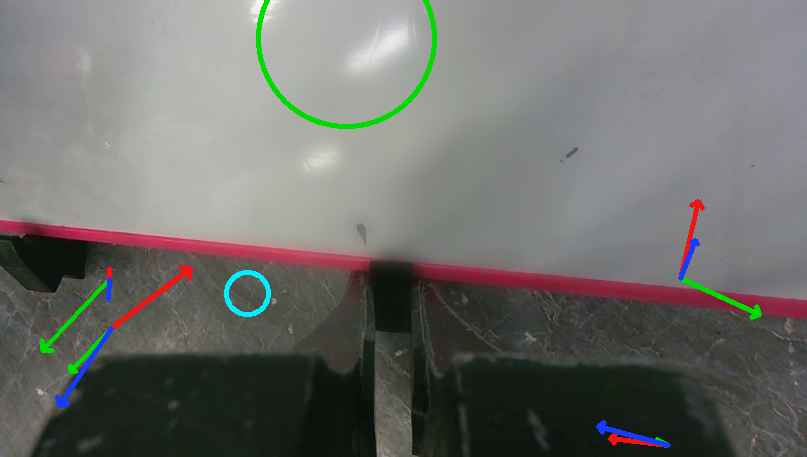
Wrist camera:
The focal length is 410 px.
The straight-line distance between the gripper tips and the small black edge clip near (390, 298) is 4 centimetres.
